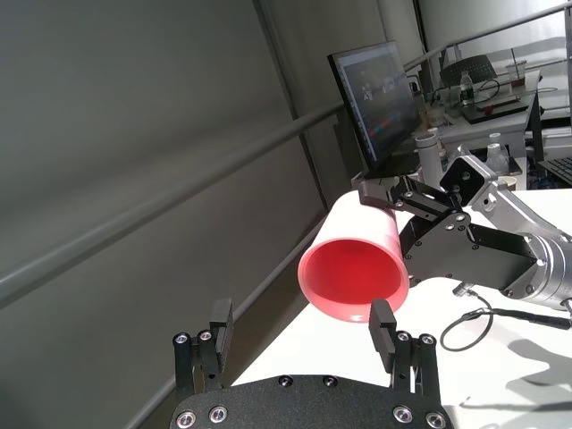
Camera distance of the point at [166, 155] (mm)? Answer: 976
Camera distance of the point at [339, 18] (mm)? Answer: 1892
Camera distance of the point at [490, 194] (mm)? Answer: 337
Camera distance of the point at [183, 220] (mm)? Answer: 992
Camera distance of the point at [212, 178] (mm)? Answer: 811
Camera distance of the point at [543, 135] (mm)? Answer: 2684
